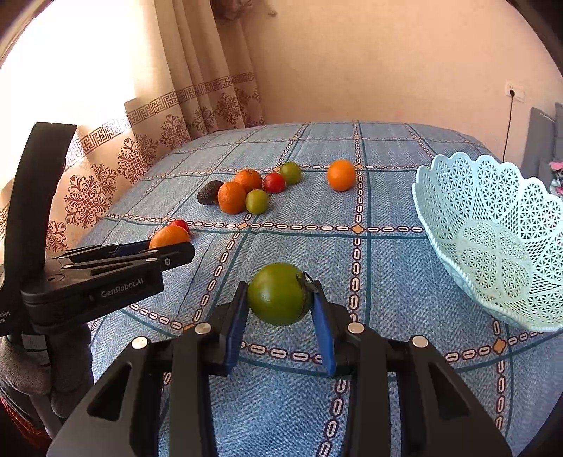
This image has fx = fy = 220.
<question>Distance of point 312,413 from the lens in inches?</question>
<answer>around 3.9 in</answer>
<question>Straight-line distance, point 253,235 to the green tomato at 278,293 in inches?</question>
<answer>around 5.3 in</answer>
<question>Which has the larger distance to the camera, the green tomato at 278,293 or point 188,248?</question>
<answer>point 188,248</answer>
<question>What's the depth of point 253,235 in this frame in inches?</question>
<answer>around 9.1 in</answer>
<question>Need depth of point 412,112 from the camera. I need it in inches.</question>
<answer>around 33.2 in</answer>
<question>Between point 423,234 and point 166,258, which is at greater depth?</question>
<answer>point 423,234</answer>
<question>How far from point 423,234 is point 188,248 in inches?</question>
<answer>around 8.6 in</answer>
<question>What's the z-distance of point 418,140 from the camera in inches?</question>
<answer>around 13.0 in</answer>
